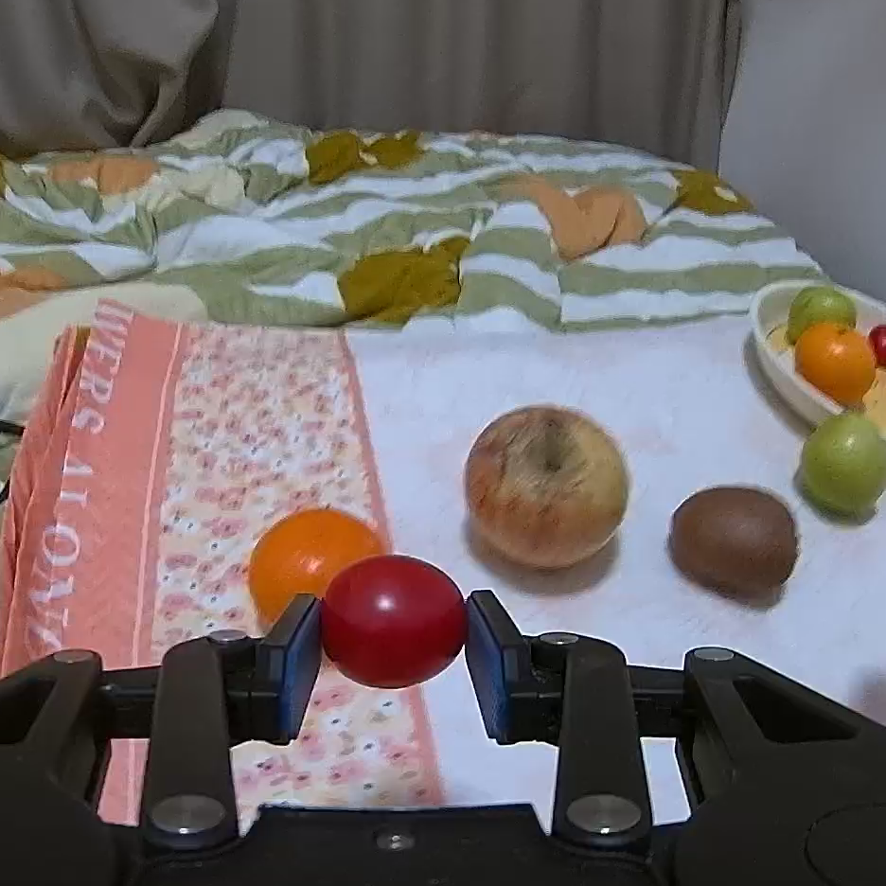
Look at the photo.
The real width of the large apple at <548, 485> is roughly 7.0 cm.
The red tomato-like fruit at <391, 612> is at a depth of 14.1 cm.
